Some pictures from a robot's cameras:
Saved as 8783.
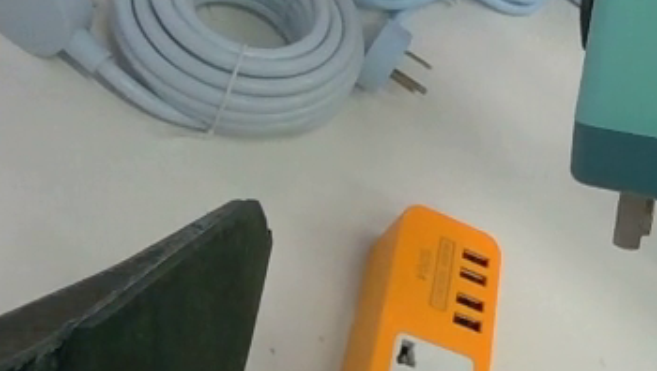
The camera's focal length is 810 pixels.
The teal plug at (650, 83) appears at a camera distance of 6.1in.
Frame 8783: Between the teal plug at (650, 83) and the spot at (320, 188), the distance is 8.9in.
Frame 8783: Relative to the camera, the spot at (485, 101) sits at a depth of 17.6in.
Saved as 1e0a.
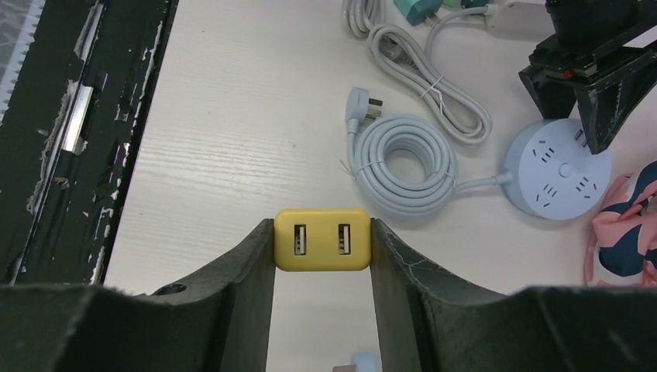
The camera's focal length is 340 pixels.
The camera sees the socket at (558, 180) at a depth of 14.3in.
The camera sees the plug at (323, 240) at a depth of 5.3in.
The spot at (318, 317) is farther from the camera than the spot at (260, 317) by 8.4in.
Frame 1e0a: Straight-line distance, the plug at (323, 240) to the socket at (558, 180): 13.4in.
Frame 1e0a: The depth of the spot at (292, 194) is 13.5in.
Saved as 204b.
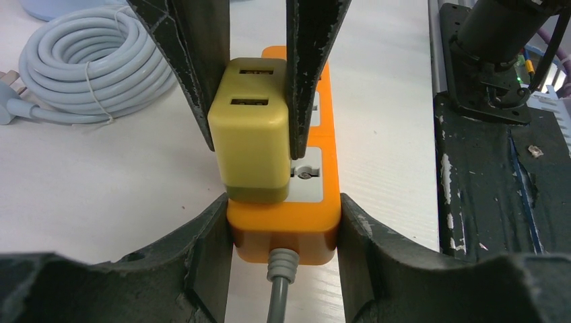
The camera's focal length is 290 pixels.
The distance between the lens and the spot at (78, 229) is 7.0in.
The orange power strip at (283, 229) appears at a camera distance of 4.5in.
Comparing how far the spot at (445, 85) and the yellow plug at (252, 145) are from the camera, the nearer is the yellow plug at (252, 145).
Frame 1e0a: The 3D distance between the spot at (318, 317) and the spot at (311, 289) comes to 1.1in.
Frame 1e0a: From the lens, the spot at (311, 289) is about 12.7in away.
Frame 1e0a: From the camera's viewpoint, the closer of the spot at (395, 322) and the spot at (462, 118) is the spot at (395, 322).
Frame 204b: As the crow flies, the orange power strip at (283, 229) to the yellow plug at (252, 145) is 1.5in.
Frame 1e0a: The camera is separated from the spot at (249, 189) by 13.2in.
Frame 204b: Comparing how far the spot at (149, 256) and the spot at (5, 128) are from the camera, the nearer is the spot at (149, 256).
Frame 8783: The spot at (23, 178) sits 12.7in from the camera.
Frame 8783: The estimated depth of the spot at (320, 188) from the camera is 14.6in.
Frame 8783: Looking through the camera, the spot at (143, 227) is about 13.0in away.
